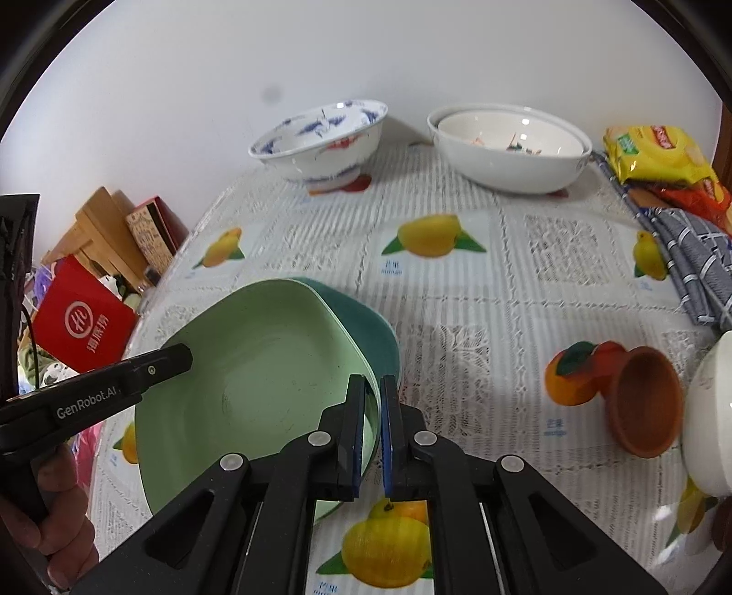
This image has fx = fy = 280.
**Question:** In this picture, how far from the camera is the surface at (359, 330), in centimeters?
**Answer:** 14.1 cm

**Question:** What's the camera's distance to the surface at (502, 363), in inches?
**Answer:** 6.7 in

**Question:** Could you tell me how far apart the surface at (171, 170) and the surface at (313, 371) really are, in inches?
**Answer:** 24.8 in

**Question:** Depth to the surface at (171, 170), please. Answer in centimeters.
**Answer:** 45.7 cm

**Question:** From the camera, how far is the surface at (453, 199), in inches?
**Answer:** 10.8 in

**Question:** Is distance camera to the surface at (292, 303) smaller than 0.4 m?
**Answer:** Yes

